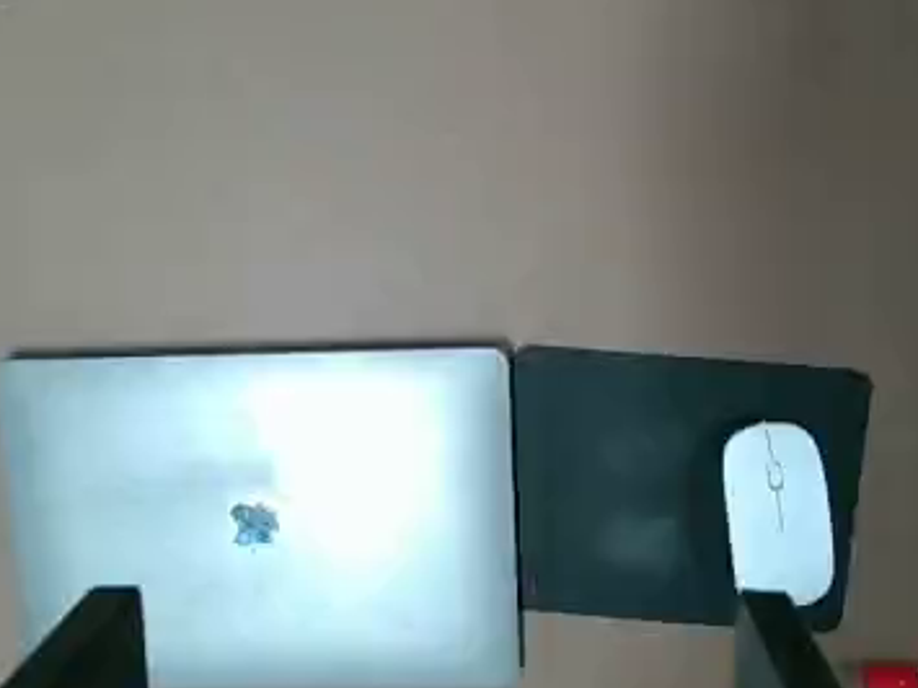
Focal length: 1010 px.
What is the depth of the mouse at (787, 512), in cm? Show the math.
Real span ≈ 5.7 cm
Endpoints: (727, 519), (827, 509)
Span in pixels = sqrt((827 - 727)^2 + (519 - 509)^2) = 100 px
Depth = focal length * real span / span in pixels = 1010 * 5.7 / 100 = 57.6 cm
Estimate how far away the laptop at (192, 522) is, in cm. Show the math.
Real span ≈ 30.4 cm
Endpoints: (14, 526), (512, 516)
Span in pixels = sqrt((512 - 14)^2 + (526 - 516)^2) = 498 px
Depth = focal length * real span / span in pixels = 1010 * 30.4 / 498 = 61.7 cm
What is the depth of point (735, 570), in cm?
57.7
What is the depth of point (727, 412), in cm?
58.5
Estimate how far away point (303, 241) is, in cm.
58.3
